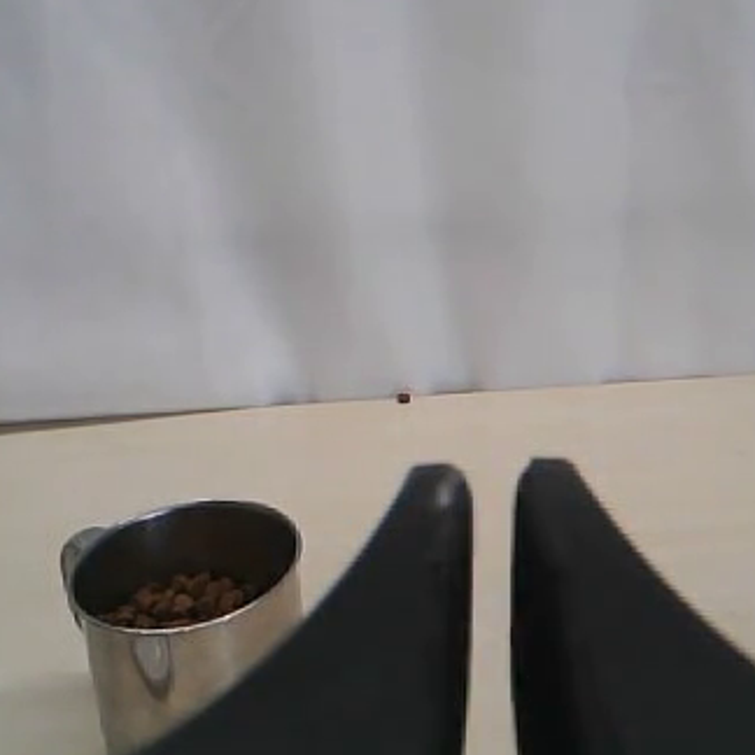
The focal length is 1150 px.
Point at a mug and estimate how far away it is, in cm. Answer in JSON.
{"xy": [157, 676], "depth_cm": 38.8}
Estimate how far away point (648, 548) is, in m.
0.555
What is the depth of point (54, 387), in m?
0.706
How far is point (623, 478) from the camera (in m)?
0.620
